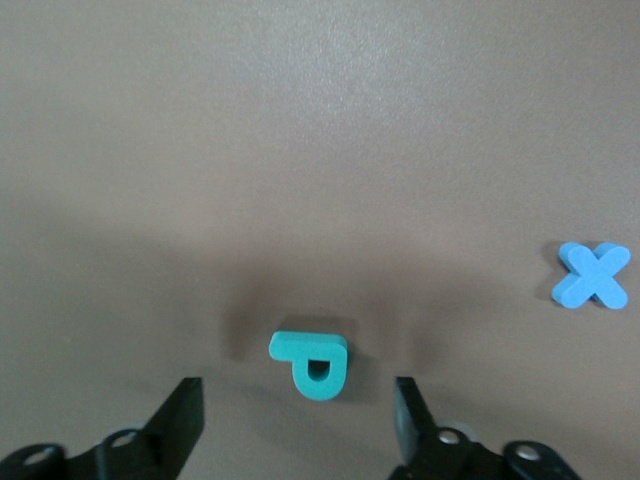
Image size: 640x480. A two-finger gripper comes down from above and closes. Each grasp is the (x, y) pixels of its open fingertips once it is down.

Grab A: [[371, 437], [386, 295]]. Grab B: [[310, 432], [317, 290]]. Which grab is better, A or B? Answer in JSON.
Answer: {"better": "B", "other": "misses"}

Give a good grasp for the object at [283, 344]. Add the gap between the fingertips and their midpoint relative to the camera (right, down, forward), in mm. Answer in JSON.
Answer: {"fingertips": [[243, 351], [372, 376]], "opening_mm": 54, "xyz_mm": [-6, 49, 159]}

